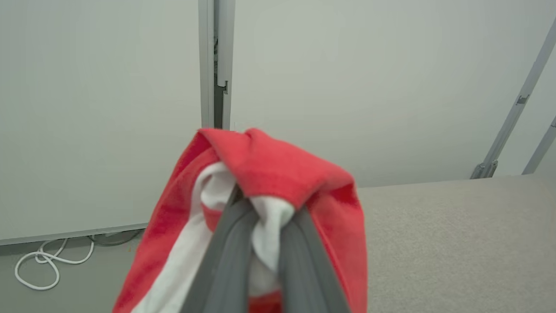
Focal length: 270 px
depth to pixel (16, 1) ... 42.8 centimeters.
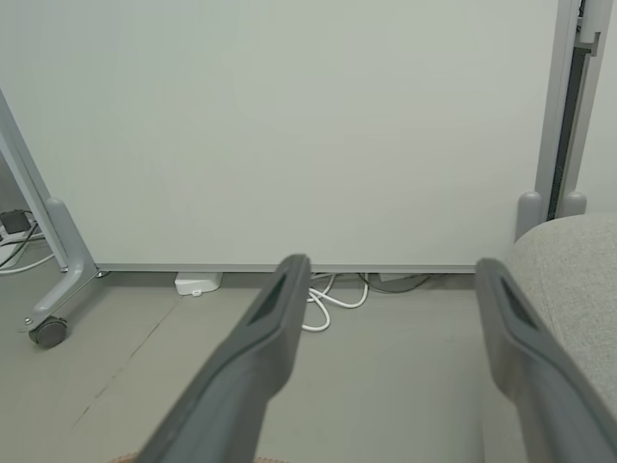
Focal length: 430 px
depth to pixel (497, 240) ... 75.7 centimeters.
